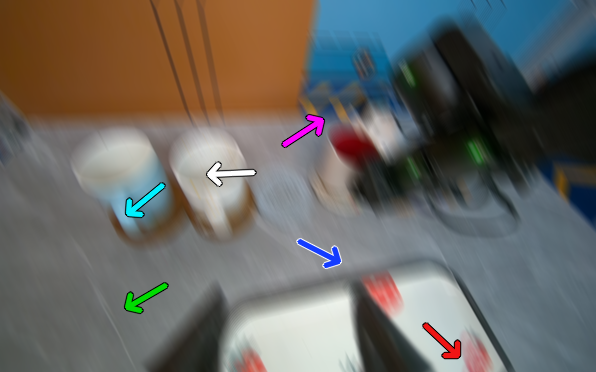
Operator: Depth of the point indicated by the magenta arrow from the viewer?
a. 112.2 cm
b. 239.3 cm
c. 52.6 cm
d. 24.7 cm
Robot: c
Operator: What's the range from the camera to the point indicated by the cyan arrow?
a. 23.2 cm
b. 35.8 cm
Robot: a
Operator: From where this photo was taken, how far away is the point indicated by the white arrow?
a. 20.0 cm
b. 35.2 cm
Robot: b
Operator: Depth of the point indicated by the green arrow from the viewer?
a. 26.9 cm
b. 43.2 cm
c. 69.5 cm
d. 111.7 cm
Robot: a
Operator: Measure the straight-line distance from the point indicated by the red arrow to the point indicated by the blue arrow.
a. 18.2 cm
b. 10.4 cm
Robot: a
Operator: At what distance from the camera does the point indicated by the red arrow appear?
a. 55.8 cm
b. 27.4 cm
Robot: b
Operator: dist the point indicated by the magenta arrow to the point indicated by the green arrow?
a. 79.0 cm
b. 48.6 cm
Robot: b
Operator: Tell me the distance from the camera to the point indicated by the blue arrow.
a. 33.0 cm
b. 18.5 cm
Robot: a
